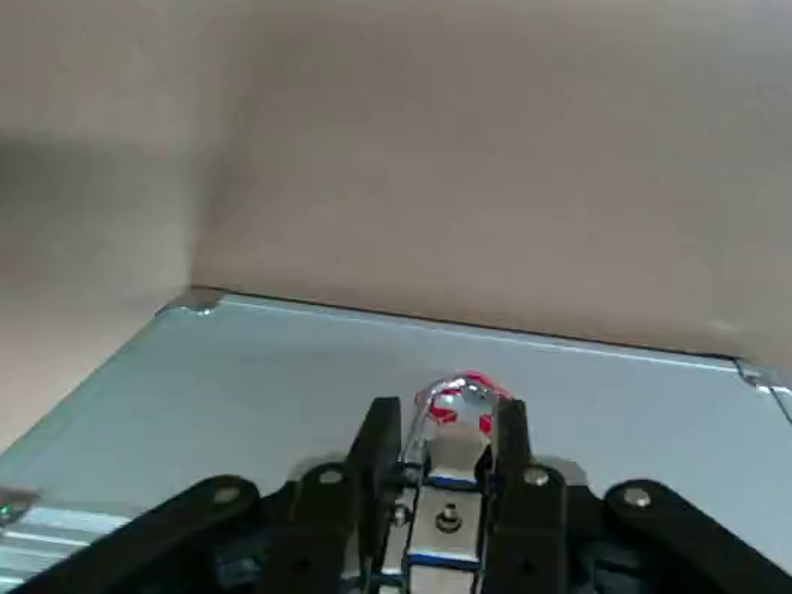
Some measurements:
The small latch at 457,409 closer than 1 centimeter to the fingertips?
A) Yes
B) No

B) No

